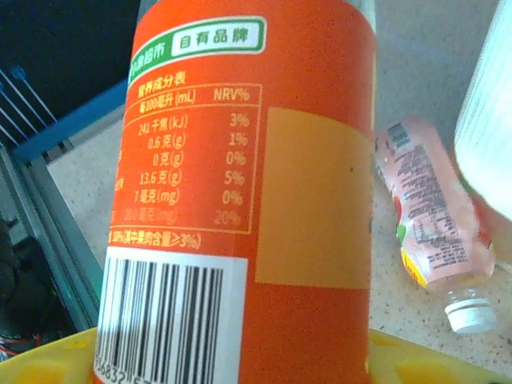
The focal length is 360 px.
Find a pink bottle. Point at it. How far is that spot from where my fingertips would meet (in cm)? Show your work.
Where the fingertips would meet: pixel (229, 347), depth ≈ 9.3 cm
Pink bottle: pixel (430, 212), depth ≈ 29.5 cm
Forward = object depth − fingertip depth = 29.5 − 9.3 = 20.2 cm
Right of the fingertips ≈ 17.2 cm
Down from the fingertips ≈ -3.7 cm
Total distance = √(forward² + right² + down²) = √(20.2² + 17.2² + (-3.7)²) = 26.8 cm
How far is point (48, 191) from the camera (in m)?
0.512
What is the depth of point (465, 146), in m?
0.295
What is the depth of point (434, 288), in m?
0.287
